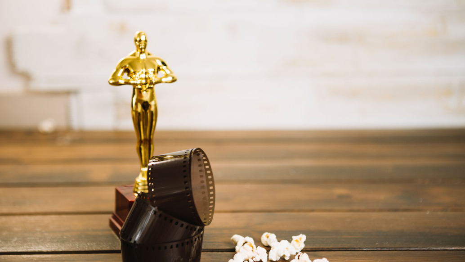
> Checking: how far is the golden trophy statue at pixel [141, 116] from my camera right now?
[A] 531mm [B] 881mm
A
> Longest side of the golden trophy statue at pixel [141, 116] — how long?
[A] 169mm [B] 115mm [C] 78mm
A
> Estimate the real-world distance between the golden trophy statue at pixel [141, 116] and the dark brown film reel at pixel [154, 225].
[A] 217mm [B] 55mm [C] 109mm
C
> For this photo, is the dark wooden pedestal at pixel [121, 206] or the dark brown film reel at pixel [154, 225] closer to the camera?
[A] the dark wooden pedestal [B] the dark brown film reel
B
